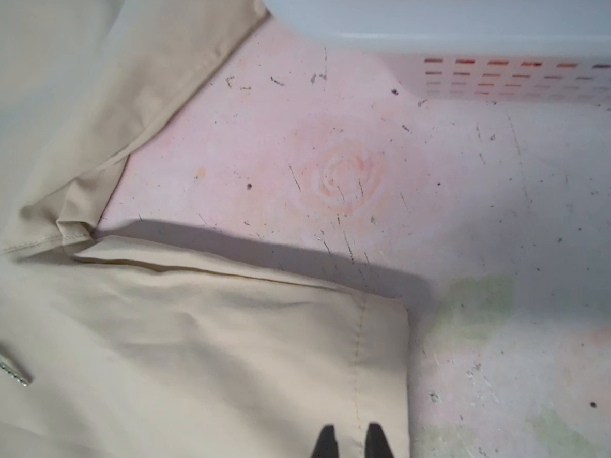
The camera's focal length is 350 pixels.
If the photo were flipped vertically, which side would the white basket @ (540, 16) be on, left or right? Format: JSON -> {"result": "right"}
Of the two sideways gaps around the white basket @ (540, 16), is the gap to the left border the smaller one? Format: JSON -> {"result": "no"}
